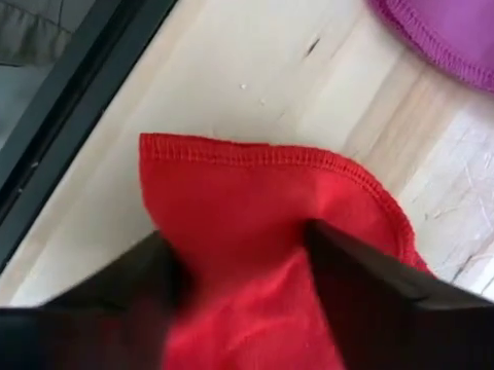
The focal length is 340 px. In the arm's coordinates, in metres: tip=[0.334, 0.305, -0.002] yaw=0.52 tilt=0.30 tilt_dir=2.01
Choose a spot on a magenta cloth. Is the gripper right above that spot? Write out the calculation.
Magenta cloth: pixel (481, 37)
Where the gripper would land: (249, 239)
Gap right in the picture ≈ 0.072 m
Gap up in the picture ≈ 0.065 m
Picture right, in the arm's axes = (cos(yaw), sin(yaw)) = (cos(0.52), sin(0.52)) = (0.868, 0.497)
Picture up, in the arm's axes = (-sin(yaw), cos(yaw)) = (-0.497, 0.868)
Move = gap right × picture right + gap up × picture up = 0.072 × (0.868, 0.497) + 0.065 × (-0.497, 0.868) = (0.030, 0.092) m
Target = tip + move = (0.334, 0.305) + (0.030, 0.092) = (0.364, 0.397) m
Length of the move = √(0.030² + 0.092²) = 0.097 m
Lined up (within 0.02 m)? 0.097 ≥ 0.02, so no
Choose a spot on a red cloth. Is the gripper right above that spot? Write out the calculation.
Red cloth: pixel (234, 194)
Where the gripper would land: (249, 239)
Gap right in the picture ≈ -0.006 m
Gap up in the picture ≈ 0.016 m
Picture right, in the arm's axes = (cos(yaw), sin(yaw)) = (cos(0.52), sin(0.52)) = (0.868, 0.497)
Picture up, in the arm's axes = (-sin(yaw), cos(yaw)) = (-0.497, 0.868)
Move = gap right × picture right + gap up × picture up = -0.006 × (0.868, 0.497) + 0.016 × (-0.497, 0.868) = (-0.013, 0.011) m
Target = tip + move = (0.334, 0.305) + (-0.013, 0.011) = (0.321, 0.316) m
Length of the move = √((-0.013)² + 0.011²) = 0.017 m
Lined up (within 0.02 m)? 0.017 < 0.02, so yes
